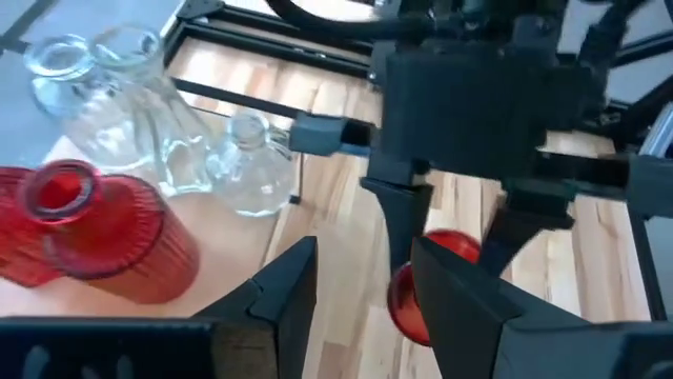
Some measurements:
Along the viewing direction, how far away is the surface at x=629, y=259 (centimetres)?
46.7 centimetres
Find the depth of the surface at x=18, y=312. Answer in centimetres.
22.8 centimetres
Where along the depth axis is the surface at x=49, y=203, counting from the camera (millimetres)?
140 millimetres
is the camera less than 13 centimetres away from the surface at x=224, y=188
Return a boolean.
False
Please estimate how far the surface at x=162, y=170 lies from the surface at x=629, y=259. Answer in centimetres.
58.9 centimetres
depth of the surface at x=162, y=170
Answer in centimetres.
27.3 centimetres
